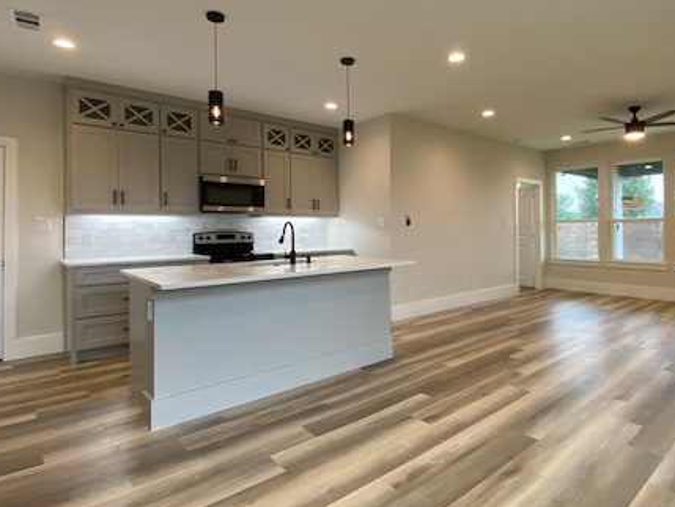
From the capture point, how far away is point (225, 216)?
595cm

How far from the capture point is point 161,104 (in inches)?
203

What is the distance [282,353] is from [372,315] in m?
0.96

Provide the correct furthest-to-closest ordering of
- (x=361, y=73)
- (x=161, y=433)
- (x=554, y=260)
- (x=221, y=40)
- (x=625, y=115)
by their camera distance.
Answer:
(x=554, y=260) > (x=625, y=115) > (x=361, y=73) > (x=221, y=40) > (x=161, y=433)

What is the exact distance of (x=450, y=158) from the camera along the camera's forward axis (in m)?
6.50

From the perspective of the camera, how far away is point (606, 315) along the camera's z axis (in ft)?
18.8

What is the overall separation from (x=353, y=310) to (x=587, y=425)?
1989 millimetres

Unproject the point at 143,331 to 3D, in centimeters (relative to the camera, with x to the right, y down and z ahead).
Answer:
(-129, 51, 318)

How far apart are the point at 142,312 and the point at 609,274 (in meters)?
7.58

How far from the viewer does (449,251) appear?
21.5 ft

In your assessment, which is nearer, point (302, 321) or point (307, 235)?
point (302, 321)

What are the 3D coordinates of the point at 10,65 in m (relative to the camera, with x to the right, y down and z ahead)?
(-3.03, -1.78, 4.35)

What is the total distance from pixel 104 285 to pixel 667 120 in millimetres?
7594

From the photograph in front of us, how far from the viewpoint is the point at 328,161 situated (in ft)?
21.4

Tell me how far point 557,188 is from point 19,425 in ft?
27.9

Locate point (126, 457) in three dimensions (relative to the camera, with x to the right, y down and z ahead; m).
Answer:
(-1.15, 1.12, 2.68)

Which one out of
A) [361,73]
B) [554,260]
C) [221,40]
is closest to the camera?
[221,40]

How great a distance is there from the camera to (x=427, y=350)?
4450 mm

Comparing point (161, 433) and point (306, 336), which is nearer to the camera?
point (161, 433)

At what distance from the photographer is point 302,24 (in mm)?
3252

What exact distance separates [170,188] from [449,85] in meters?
3.37

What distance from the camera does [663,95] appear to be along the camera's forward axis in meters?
4.64

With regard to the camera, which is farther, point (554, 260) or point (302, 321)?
point (554, 260)
